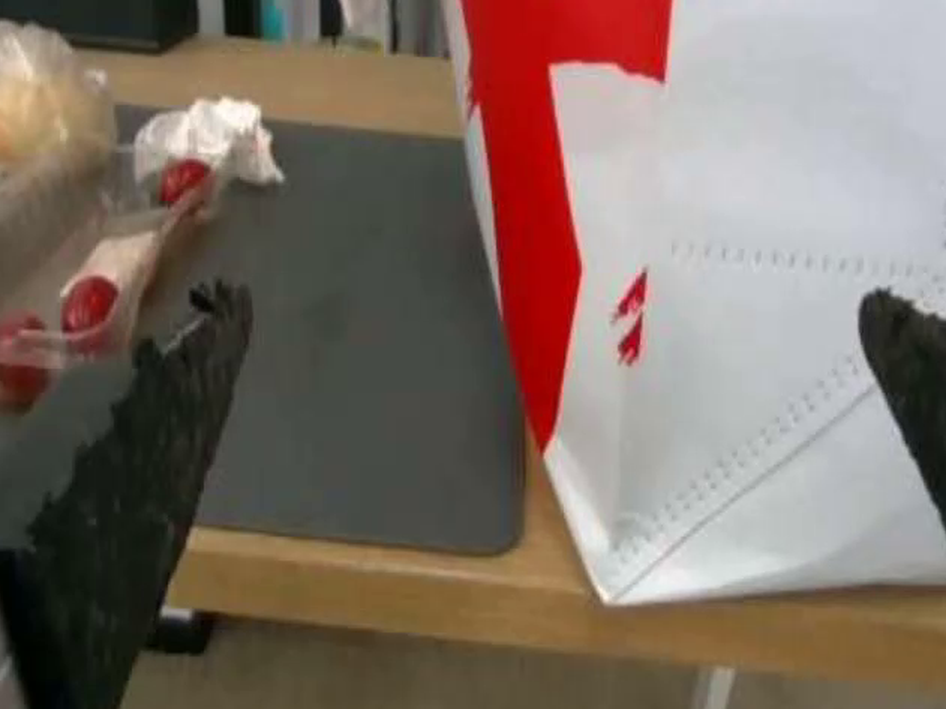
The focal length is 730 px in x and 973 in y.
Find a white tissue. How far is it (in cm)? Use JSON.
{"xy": [219, 131], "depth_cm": 50.9}
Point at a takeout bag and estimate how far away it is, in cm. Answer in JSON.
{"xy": [808, 36], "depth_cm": 20.1}
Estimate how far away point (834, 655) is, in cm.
27.3
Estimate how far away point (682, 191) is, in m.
0.214
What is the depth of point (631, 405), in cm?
23.5
